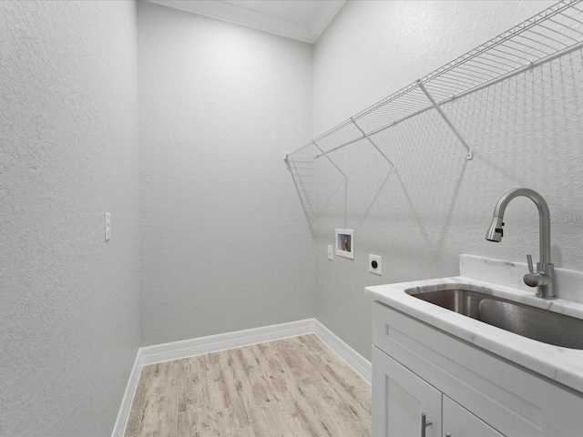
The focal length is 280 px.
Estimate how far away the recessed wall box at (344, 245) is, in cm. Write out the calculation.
Endpoints: (345, 229), (345, 257)
Actual size ≈ 21.9 cm
Size in the image = 257 - 229 = 28 px
Depth = focal length · actual size / size in the image = 280 · 21.9 / 28 = 219.0 cm
